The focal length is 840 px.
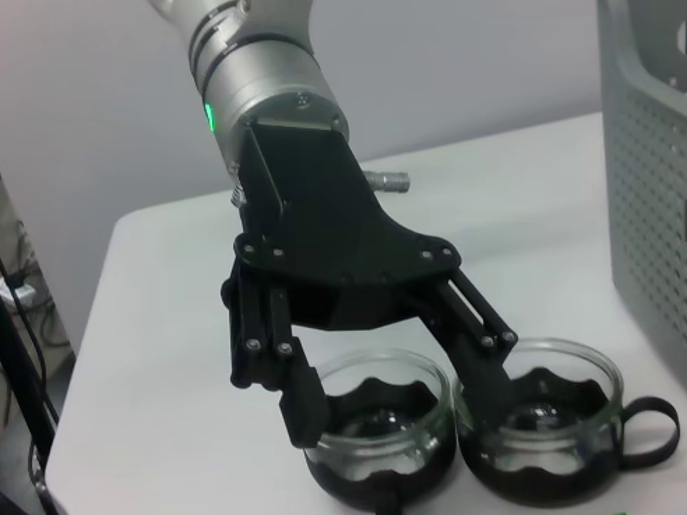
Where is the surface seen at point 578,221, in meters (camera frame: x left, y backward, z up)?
(-0.167, -0.605, 0.026)

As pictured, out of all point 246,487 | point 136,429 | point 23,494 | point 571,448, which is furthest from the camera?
point 23,494

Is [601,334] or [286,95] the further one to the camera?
[601,334]

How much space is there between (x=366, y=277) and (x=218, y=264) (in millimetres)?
350

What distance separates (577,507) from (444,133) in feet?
1.599

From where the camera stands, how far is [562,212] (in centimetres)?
62.1

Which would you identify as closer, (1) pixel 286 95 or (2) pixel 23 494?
(1) pixel 286 95

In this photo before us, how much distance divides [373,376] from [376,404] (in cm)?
4.6

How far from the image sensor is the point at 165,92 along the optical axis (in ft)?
2.493

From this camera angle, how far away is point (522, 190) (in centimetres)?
66.6

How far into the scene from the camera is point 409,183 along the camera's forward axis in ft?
2.349

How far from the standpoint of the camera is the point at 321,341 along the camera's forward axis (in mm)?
531

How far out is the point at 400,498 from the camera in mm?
381

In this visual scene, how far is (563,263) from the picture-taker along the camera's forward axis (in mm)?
559

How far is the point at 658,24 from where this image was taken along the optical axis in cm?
48.5

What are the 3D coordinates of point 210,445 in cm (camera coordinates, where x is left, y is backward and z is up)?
(7.3, -46.2, -10.3)

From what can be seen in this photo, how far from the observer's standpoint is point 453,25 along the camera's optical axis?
0.762m

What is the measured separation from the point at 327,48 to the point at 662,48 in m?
0.339

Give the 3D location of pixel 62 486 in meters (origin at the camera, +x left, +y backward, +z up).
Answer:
(0.151, -0.457, -0.123)

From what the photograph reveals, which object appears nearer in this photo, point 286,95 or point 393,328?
point 286,95

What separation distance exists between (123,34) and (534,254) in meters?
0.404

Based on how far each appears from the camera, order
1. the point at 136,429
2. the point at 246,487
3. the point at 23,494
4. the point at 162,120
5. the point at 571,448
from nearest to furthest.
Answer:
1. the point at 571,448
2. the point at 246,487
3. the point at 136,429
4. the point at 162,120
5. the point at 23,494

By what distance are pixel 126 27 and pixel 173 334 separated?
0.305 meters
